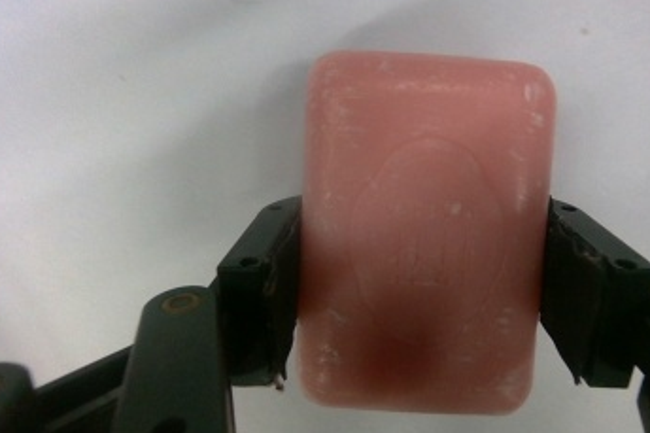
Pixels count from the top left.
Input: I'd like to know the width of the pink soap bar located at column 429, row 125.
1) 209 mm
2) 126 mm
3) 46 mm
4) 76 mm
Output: 3
